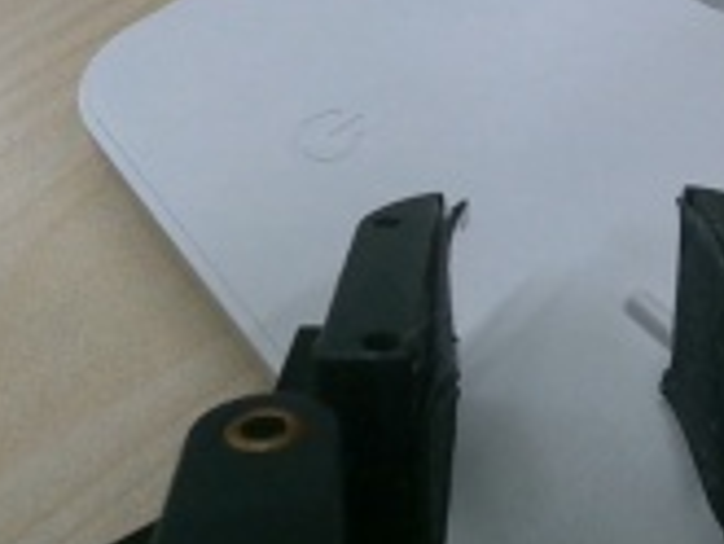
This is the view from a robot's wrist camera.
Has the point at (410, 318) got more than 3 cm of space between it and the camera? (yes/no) yes
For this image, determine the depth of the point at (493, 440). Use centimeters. 10.8 cm
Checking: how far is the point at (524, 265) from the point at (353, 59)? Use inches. 1.8 in
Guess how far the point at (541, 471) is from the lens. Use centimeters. 10.4 cm
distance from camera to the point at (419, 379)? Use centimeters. 6.9 cm
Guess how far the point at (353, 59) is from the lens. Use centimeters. 14.6 cm
